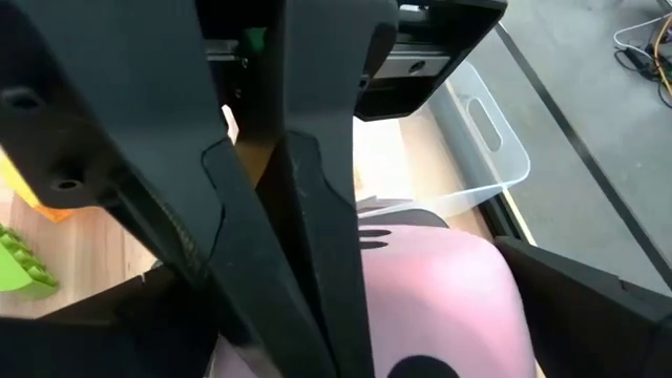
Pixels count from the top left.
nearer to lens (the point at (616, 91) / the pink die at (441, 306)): The pink die at (441, 306).
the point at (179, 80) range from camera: 2.2 inches.
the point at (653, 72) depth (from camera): 80.3 inches.
